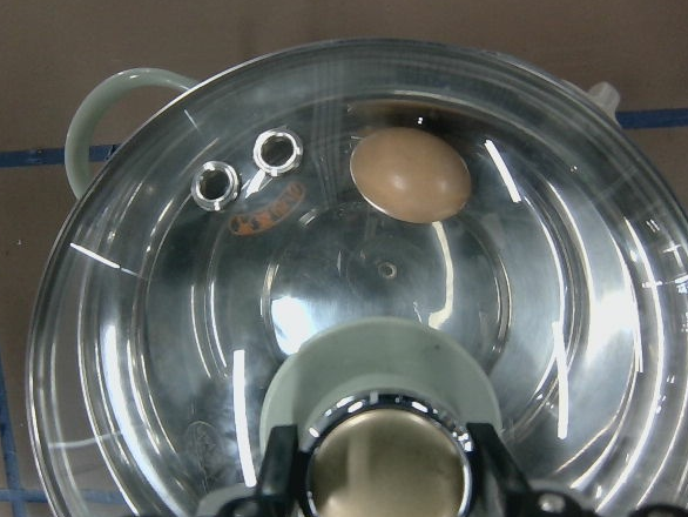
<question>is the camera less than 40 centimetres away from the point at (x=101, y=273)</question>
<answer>Yes</answer>
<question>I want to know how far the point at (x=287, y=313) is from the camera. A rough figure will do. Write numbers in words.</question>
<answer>Twenty-nine centimetres</answer>
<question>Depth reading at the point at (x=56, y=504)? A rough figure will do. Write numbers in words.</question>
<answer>Twenty centimetres</answer>
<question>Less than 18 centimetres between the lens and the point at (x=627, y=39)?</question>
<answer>No</answer>
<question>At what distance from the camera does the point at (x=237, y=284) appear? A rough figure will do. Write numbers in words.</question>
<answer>Twenty-eight centimetres</answer>
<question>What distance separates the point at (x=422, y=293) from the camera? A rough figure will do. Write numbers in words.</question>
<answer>Twenty-nine centimetres</answer>
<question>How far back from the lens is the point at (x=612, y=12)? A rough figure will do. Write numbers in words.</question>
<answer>Thirty centimetres</answer>
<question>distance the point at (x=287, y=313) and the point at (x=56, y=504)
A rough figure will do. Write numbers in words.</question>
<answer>Fourteen centimetres</answer>
